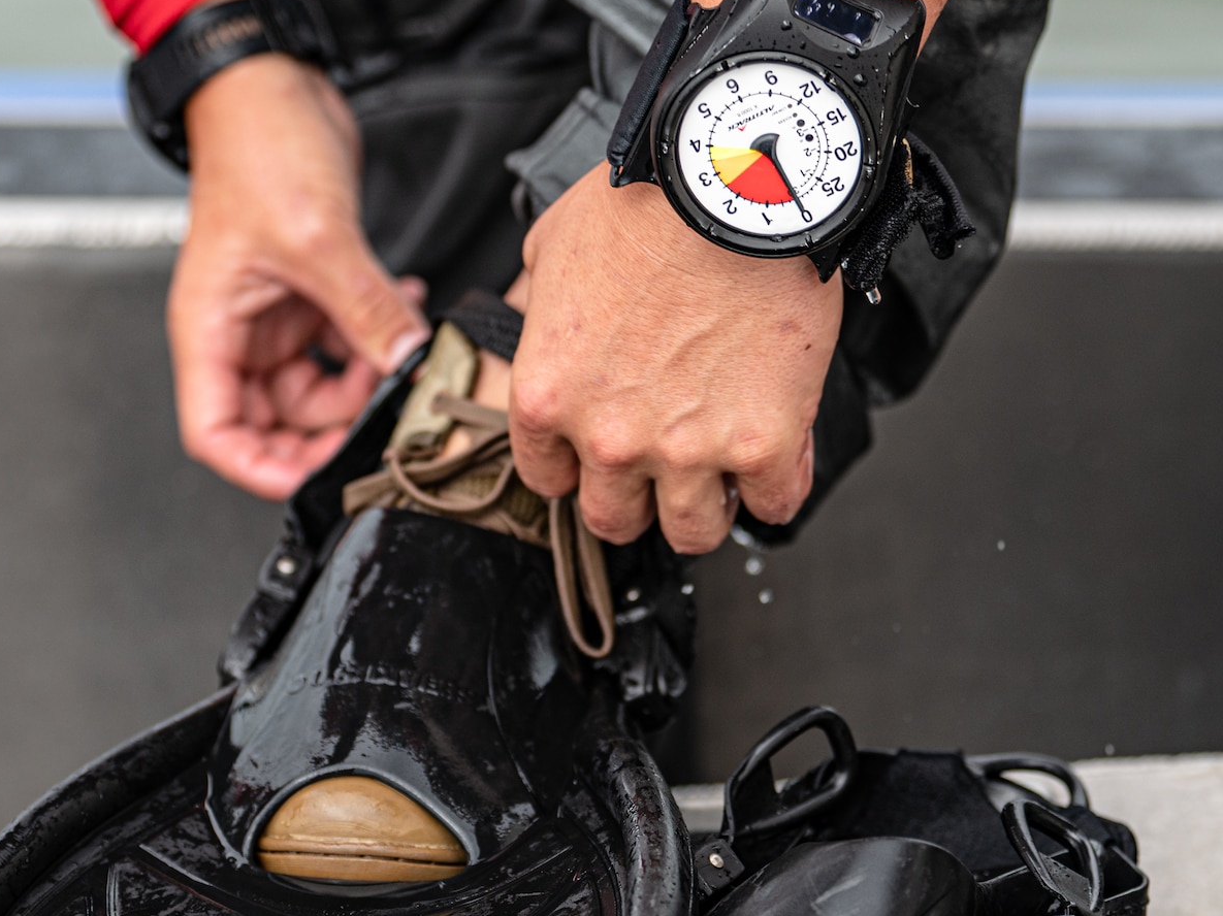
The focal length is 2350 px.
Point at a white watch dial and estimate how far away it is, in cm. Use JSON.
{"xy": [768, 148], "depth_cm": 72.1}
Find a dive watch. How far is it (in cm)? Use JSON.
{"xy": [776, 106], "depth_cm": 72.5}
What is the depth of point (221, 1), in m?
1.077
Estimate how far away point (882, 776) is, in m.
0.818
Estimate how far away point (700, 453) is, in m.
0.771
